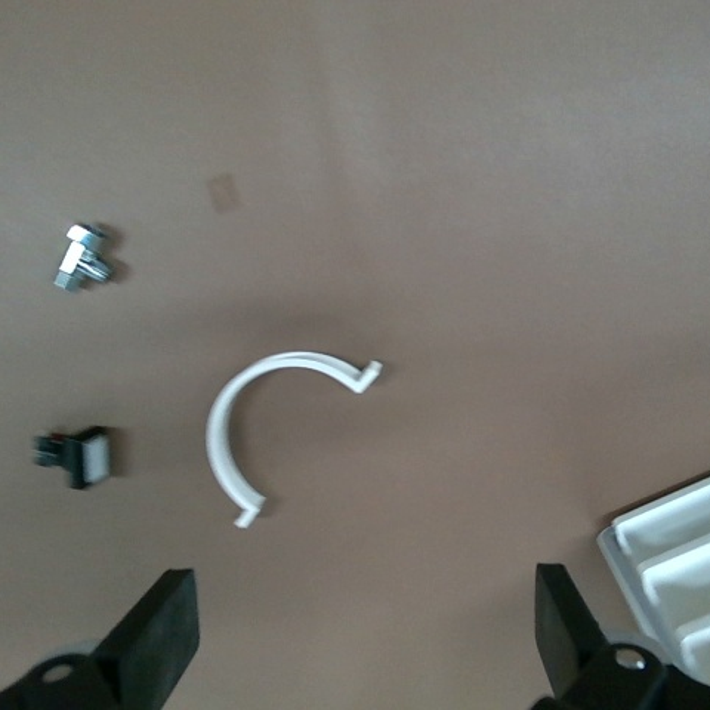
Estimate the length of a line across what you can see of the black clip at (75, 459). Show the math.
Actual size ≈ 6.5 cm
Endpoints: (39, 465), (109, 454)
Size in the image = sqrt((109 - 39)^2 + (465 - 454)^2) = 71 px
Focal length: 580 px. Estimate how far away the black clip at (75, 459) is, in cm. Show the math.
Distance = focal length * actual size / size in the image = 580 * 6.5 / 71 = 53.1 cm
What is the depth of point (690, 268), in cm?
48.6
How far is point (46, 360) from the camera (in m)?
0.51
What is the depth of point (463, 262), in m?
0.49
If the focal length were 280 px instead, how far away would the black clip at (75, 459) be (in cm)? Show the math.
Distance = focal length * actual size / size in the image = 280 * 6.5 / 71 = 25.6 cm
